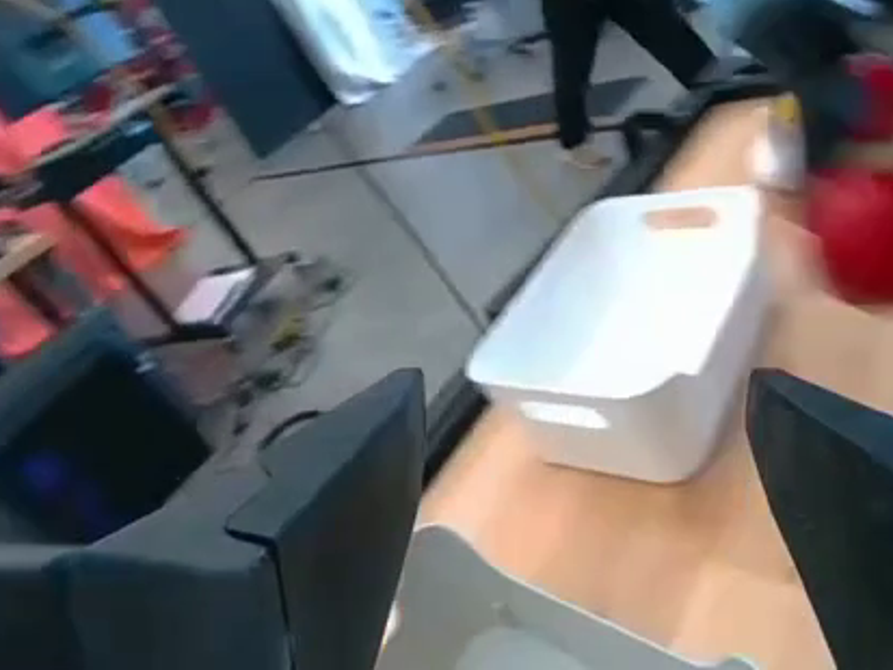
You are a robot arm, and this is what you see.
To lose sight of the white basket seen at column 615, row 349 as quickly as possible by panning, which way should the camera go, left or right? Answer: left
To get the red fruit seen at column 883, row 212 closer to the gripper, should someone slide it left or right in the camera image? Answer: left
